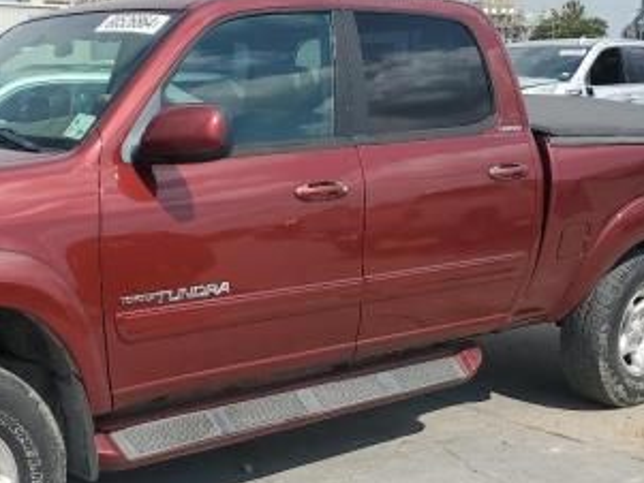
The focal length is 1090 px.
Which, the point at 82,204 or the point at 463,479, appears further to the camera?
the point at 463,479

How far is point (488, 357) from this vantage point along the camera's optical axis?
21.5ft

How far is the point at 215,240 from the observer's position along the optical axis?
3.74 metres

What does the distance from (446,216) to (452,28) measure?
897 mm

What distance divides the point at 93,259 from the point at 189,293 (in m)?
0.40

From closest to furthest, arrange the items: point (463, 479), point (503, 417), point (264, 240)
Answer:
point (264, 240) < point (463, 479) < point (503, 417)

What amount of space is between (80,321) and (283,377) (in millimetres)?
1087

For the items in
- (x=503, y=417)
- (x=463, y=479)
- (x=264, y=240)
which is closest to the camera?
(x=264, y=240)

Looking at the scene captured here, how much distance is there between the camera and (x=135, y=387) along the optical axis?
3693 millimetres

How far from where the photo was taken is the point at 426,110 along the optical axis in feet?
15.1

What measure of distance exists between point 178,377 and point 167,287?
1.20 ft

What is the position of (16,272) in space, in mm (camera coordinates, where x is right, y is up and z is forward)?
(-923, -92, 3231)

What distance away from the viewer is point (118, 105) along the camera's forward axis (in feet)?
11.9

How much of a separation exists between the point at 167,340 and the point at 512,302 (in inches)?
74.3

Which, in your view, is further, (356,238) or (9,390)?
(356,238)

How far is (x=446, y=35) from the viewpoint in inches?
190

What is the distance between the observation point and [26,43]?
14.5 feet

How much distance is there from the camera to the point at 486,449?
4969 mm

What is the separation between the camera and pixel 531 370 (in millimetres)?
6314

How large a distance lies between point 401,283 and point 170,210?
117 centimetres

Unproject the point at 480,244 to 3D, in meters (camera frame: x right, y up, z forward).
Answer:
(0.66, -0.02, 4.69)

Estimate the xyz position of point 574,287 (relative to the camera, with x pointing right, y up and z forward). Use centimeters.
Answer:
(117, -22, 527)
